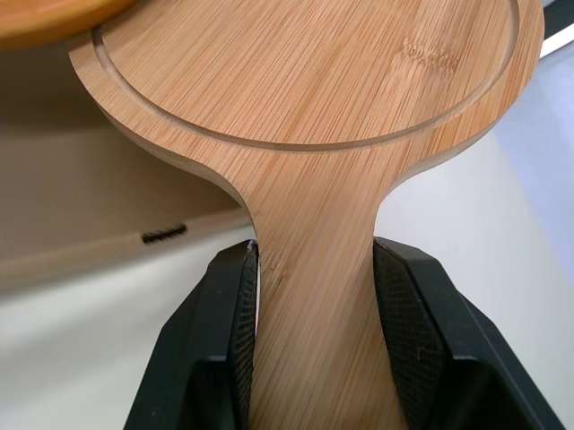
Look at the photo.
I want to know how far the spot at pixel column 232, row 270 is from the camera. Answer in a sentence.
The spot at pixel column 232, row 270 sits about 3.0 in away.
I want to know how far the spot at pixel column 482, row 325 is from the camera. Answer in a sentence.
The spot at pixel column 482, row 325 sits about 2.5 in away.
I want to know how far the spot at pixel column 306, row 200 is from the camera. Answer in a sentence.
The spot at pixel column 306, row 200 sits about 4.0 in away.
I want to know how far the spot at pixel column 413, row 314 is from the camera. Answer in a sentence.
The spot at pixel column 413, row 314 sits about 2.7 in away.
I want to know how far the spot at pixel column 134, row 106 is from the camera. Answer in a sentence.
The spot at pixel column 134, row 106 sits about 4.7 in away.
I want to know how far the spot at pixel column 302, row 272 is from the camera. Answer in a sentence.
The spot at pixel column 302, row 272 sits about 3.7 in away.
Work out how far the spot at pixel column 308, row 98 is from the camera's viewpoint. Tell me briefly.
Close to 4.7 in.
